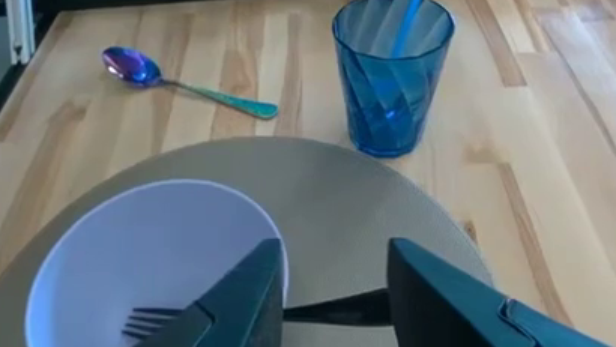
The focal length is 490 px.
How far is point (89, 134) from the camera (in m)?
0.475
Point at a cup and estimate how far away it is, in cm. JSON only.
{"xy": [389, 81], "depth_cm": 35.2}
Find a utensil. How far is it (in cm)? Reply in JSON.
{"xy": [334, 314], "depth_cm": 23.0}
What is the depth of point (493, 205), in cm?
38.4
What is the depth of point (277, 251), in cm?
9.8
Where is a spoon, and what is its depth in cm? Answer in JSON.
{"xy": [129, 65], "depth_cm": 50.7}
